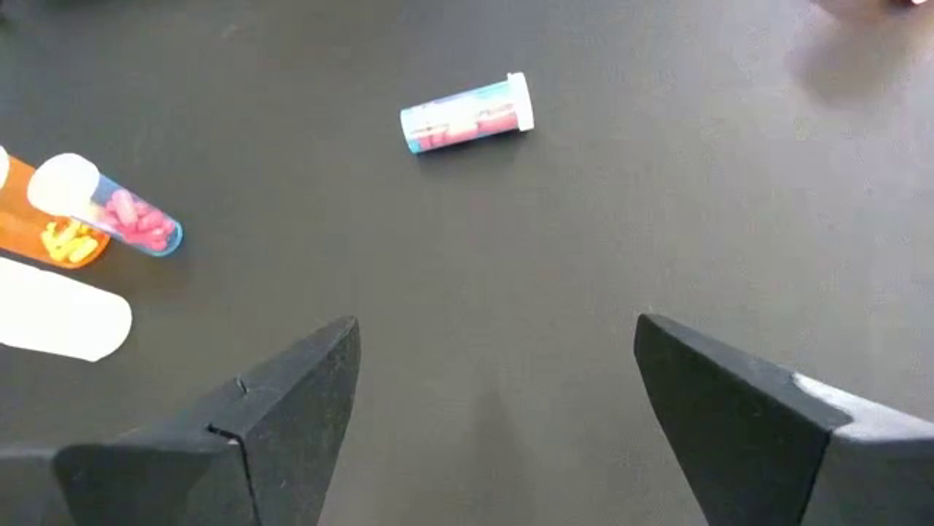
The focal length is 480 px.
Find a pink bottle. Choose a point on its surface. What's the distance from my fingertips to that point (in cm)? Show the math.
Where the fingertips would meet: pixel (510, 343), depth ≈ 10.9 cm
Pink bottle: pixel (467, 113), depth ≈ 23.0 cm
Forward = object depth - fingertip depth = 23.0 - 10.9 = 12.1 cm
Right of the fingertips ≈ -0.9 cm
Down from the fingertips ≈ -9.0 cm
Distance = sqrt(forward^2 + right^2 + down^2) = sqrt(12.1^2 + (-0.9)^2 + (-9.0)^2) = 15.1 cm
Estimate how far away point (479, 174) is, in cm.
23.6
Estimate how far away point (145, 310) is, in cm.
24.0
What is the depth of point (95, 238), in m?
0.256
